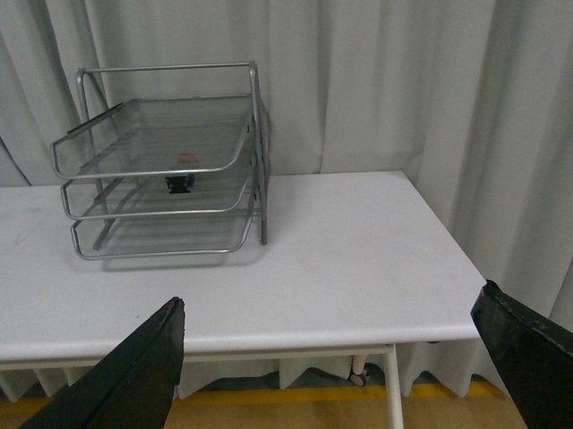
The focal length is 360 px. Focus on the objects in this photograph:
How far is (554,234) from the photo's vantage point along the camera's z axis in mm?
785

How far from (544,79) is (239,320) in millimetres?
654

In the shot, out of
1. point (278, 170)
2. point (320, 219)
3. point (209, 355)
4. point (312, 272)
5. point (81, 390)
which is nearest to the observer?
point (81, 390)

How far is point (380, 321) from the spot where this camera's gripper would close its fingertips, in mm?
376

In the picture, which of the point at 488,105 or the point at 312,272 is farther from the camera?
the point at 488,105

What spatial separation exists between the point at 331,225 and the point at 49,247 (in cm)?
48.8

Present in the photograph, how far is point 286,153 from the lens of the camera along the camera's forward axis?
0.788 m

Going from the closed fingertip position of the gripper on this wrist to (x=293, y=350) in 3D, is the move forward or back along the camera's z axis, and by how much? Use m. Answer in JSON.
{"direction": "forward", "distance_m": 0.338}

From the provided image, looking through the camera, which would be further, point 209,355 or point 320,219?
point 320,219

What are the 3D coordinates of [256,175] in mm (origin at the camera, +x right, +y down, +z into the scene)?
(-51, -72, 597)

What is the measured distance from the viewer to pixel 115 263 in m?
0.560

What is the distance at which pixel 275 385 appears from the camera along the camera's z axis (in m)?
1.207

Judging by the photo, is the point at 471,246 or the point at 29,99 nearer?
the point at 29,99

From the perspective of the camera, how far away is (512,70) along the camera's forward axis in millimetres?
653

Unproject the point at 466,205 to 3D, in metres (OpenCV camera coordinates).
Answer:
(0.414, -0.032, 0.817)

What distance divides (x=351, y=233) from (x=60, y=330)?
1.465 ft

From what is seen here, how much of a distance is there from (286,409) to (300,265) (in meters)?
0.798

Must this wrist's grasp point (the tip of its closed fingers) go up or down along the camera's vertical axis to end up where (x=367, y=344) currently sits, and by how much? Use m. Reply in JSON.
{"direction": "down", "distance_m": 0.133}

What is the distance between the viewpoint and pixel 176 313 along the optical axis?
9.4 centimetres

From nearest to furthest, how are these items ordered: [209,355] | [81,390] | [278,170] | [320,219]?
[81,390]
[209,355]
[320,219]
[278,170]

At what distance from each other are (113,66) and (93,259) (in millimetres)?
389

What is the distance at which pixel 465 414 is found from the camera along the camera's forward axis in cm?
109.1

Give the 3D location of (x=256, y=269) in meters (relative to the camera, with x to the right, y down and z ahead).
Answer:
(-0.046, 0.077, 0.538)

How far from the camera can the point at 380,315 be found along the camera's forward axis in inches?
17.79

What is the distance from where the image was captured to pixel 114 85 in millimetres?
669

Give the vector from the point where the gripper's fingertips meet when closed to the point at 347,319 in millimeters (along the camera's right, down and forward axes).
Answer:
(69, 105, 349)

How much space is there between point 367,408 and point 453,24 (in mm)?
1074
